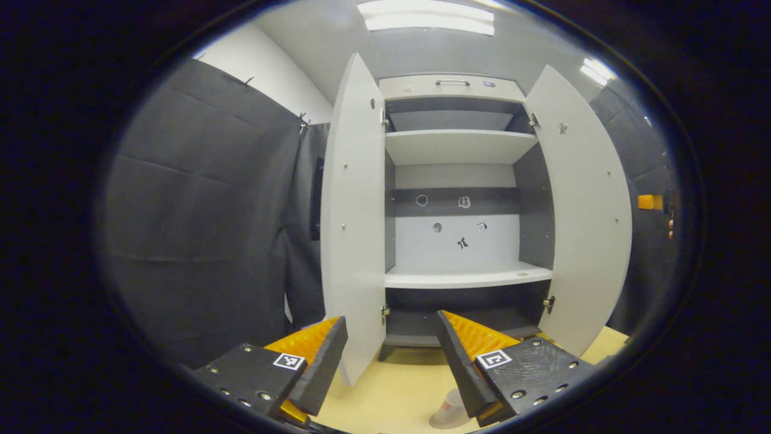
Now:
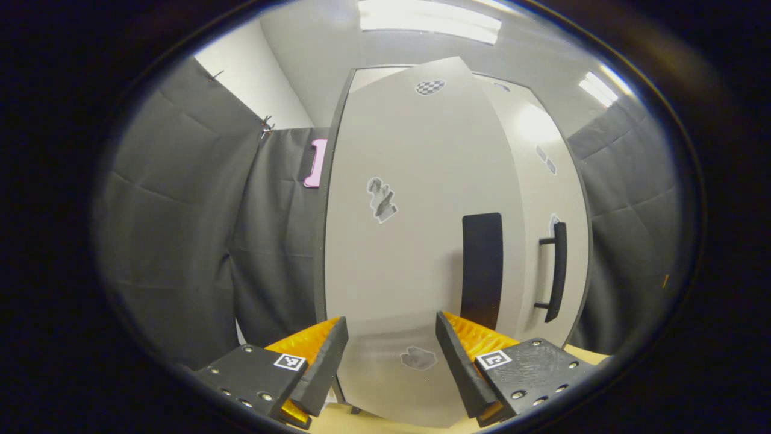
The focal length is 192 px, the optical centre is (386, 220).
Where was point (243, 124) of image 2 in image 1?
[284, 121]
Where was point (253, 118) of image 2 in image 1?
[291, 116]
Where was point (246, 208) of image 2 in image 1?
[295, 190]
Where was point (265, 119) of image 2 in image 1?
[300, 116]
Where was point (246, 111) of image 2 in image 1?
[283, 110]
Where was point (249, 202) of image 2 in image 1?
[298, 185]
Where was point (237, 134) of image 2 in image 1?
[280, 129]
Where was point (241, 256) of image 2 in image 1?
[293, 228]
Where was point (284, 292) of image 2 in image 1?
hidden
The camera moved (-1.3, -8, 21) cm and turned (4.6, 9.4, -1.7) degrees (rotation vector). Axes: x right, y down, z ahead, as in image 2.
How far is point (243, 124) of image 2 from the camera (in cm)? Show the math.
In image 1: (284, 121)
Lens distortion: too large to triangulate
Estimated depth ≈ 79.0 cm
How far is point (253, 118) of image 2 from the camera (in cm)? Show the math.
In image 1: (291, 116)
Lens distortion: too large to triangulate
Estimated depth ≈ 87.4 cm
